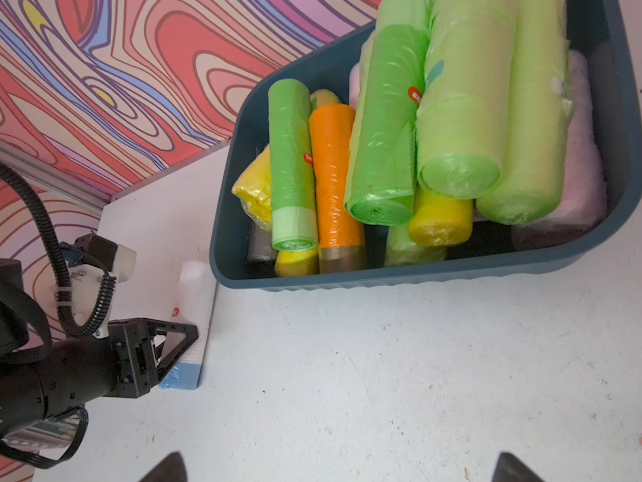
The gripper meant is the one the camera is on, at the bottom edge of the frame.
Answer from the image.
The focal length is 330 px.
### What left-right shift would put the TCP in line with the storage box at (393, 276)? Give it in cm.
3.8 centimeters to the right.

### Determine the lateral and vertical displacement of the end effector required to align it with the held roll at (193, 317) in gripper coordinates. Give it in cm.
19.3 centimeters to the left; 13.8 centimeters down.

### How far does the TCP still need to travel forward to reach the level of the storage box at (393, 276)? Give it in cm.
15.2 centimeters.

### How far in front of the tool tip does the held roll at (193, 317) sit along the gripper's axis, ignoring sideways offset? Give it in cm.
30.3 centimeters.

